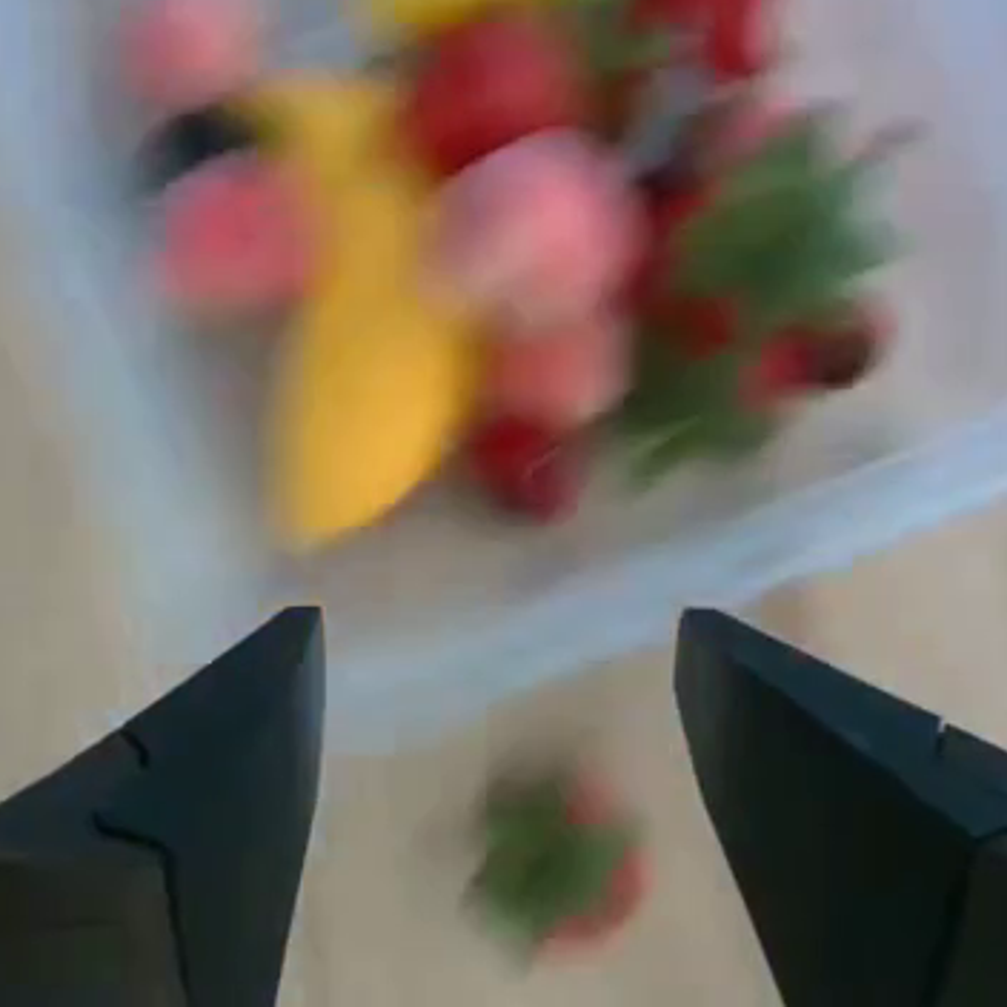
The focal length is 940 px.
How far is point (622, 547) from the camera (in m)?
0.21
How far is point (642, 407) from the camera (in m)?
0.18
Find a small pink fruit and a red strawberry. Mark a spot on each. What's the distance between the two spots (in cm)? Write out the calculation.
Small pink fruit: pixel (195, 24), depth ≈ 18.8 cm
Red strawberry: pixel (493, 92), depth ≈ 16.3 cm
Difference in the image plane ≈ 6.4 cm
Depth difference = 18.8 - 16.3 = 2.5 cm
Distance = √(difference in the image plane² + depth difference²) = √(6.4² + 2.5²) = 6.9 cm
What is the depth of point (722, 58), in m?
0.18
